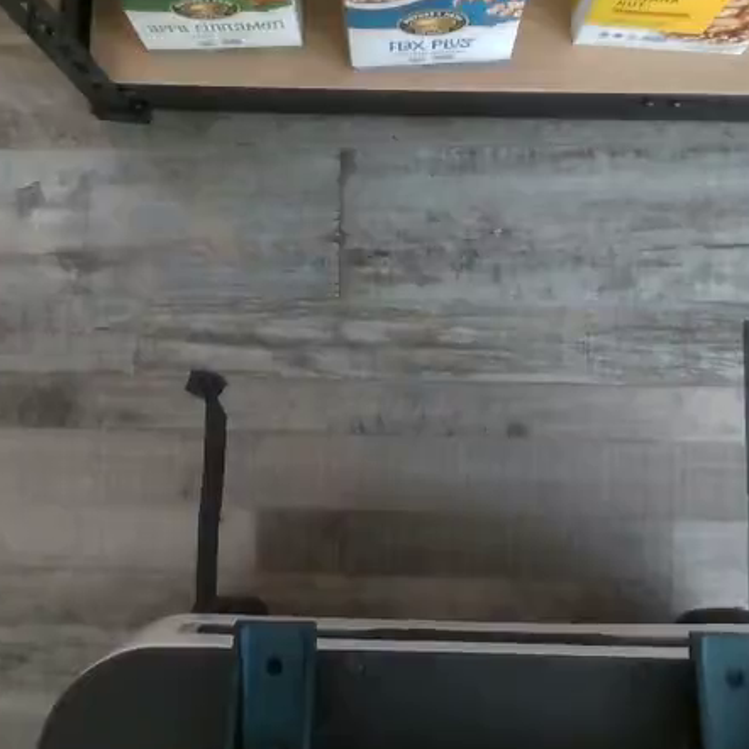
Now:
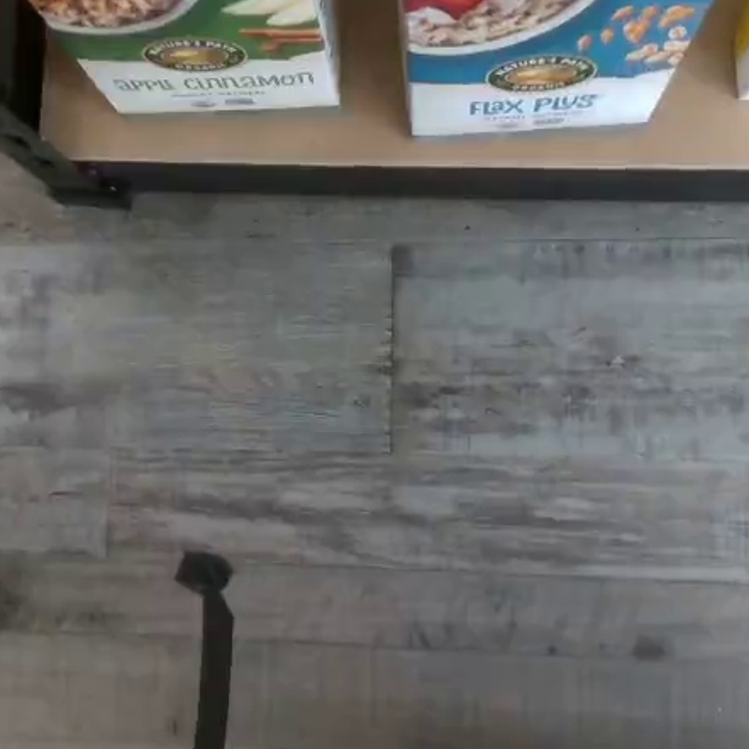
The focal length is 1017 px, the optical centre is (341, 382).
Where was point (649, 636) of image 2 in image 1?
[517, 421]
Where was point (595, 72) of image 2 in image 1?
[468, 22]
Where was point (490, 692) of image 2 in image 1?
[407, 462]
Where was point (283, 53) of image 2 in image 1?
[264, 7]
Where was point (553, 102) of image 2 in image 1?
[443, 43]
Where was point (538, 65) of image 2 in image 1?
[430, 16]
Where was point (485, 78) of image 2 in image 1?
[397, 25]
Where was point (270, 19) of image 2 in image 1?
out of view
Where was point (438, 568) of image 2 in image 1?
[371, 378]
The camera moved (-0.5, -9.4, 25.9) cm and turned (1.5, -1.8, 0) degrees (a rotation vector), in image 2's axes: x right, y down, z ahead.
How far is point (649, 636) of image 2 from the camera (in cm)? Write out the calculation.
Same point in image 1: (517, 421)
Lens distortion: small
Without the rotation = (517, 421) rotated by (-1.5, 1.8, 0) degrees = (550, 448)
Shift in y = 448 - 636 = -188 px
Pixels from centre = 448 - 382 = 66 px
Depth = (focal length × move down - pixels from centre × move ahead) / shift = (1017 × (-9.4) - 66 × 25.9) / (-188) = (-9559.8 - 1709.4) / (-188) = -11269.2 / (-188) = 59.9 cm
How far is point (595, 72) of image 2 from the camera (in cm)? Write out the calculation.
Same point in image 1: (468, 22)
Lens distortion: small
Without the rotation = (468, 22) rotated by (-1.5, 1.8, 0) degrees = (499, 50)
Shift in x = 499 - 595 = -96 px
Pixels from centre = 499 - 341 = 158 px
Depth = (focal length × move right - pixels from centre × move ahead) / shift = (1017 × (-0.5) - 158 × 25.9) / (-96) = (-508.5 - 4092.2) / (-96) = -4600.7 / (-96) = 47.9 cm
